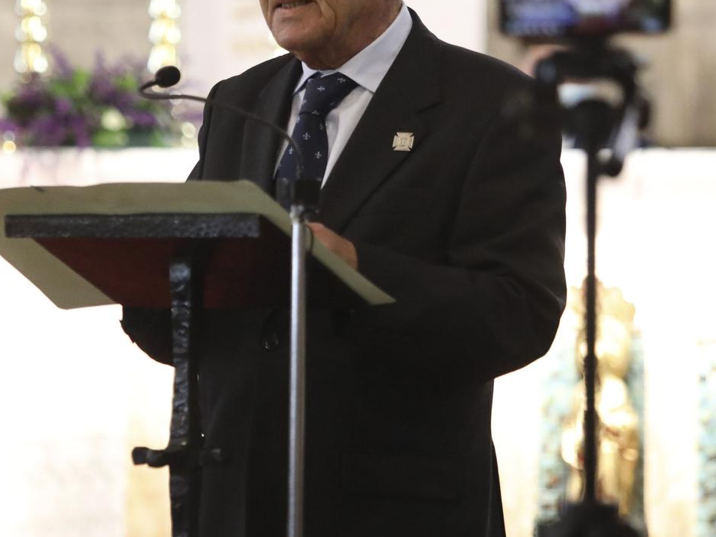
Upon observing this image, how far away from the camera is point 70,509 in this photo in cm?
819

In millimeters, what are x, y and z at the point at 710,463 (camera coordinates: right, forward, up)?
(622, 7686, -343)

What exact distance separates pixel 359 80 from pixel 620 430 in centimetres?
271

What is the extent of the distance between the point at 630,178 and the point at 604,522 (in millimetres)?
4048

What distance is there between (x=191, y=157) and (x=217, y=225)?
378 centimetres

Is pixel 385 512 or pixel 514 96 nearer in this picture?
pixel 514 96

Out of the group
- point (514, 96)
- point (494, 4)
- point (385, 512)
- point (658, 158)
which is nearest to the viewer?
point (514, 96)

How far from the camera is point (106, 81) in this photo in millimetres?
8287

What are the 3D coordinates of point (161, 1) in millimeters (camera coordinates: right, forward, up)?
(-373, 8241, 507)

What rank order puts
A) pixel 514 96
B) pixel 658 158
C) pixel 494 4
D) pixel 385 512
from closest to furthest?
pixel 514 96
pixel 385 512
pixel 658 158
pixel 494 4

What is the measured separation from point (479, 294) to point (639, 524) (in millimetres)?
3026

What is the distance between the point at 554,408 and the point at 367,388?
9.90 ft

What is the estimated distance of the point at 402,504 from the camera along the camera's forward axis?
15.6 ft

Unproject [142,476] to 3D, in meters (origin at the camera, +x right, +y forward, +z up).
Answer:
(-0.41, 8.21, -0.39)

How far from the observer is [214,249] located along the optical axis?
4549mm

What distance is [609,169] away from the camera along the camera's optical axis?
3890mm

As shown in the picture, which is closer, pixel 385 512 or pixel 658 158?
pixel 385 512

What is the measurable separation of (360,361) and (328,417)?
72 millimetres

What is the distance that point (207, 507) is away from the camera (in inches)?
194

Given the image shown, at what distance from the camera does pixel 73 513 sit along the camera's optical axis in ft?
26.9

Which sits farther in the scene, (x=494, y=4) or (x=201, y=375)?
(x=494, y=4)

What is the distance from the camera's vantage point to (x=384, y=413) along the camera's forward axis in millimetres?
4823

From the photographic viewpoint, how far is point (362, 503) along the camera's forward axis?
4.78m
